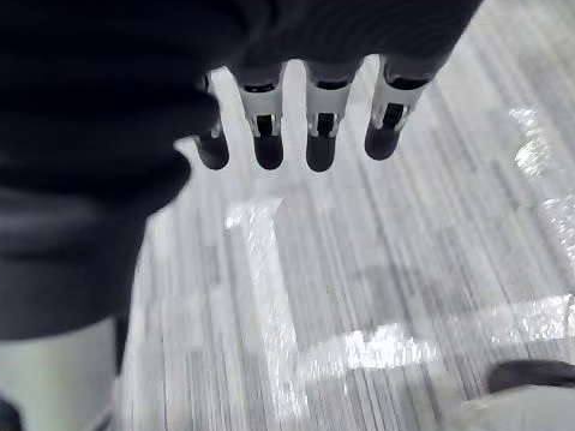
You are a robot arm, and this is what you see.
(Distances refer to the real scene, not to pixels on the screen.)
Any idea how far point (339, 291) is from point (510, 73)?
About 17.5 inches.

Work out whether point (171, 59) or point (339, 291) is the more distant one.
Point (339, 291).

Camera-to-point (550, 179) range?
About 22.4 inches.

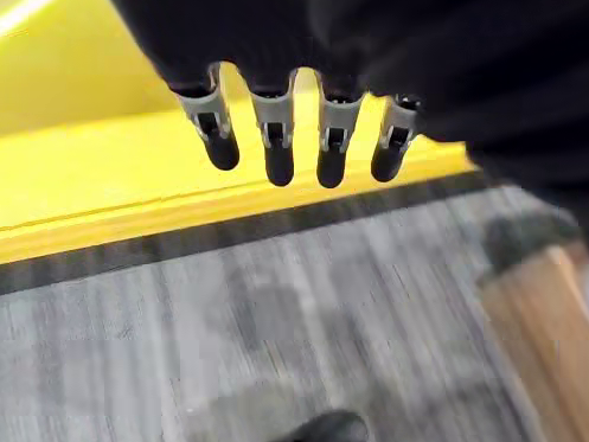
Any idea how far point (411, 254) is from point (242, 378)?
About 13.8 inches.

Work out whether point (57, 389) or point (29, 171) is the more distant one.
Point (57, 389).

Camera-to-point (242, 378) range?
About 21.3 inches.

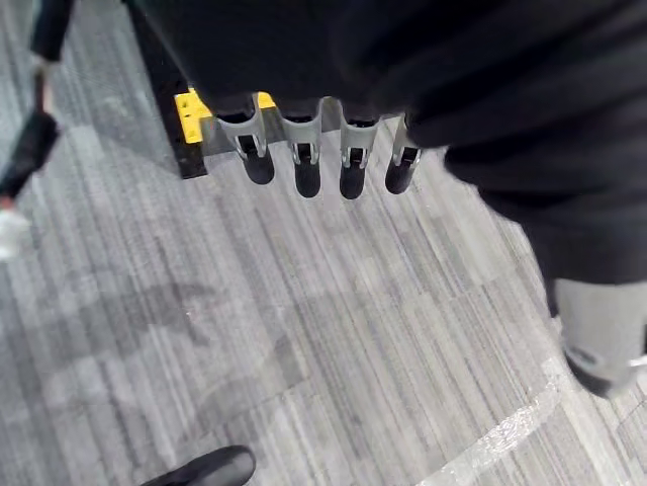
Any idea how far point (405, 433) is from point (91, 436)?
About 20.9 inches.

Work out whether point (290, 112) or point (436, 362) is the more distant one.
Point (436, 362).

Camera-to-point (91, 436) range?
About 19.3 inches.

